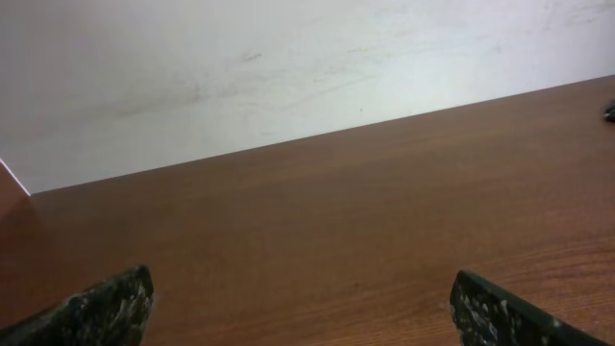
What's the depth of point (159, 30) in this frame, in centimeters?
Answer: 51.3 centimeters or so.
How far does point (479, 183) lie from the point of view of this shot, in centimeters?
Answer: Somewhere near 39.9 centimeters.
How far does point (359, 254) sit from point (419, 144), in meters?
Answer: Approximately 0.263 meters.
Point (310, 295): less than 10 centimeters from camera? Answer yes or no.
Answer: No.
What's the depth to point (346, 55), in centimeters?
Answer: It's 55.7 centimeters away.
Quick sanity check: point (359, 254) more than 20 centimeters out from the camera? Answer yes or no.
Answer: Yes.
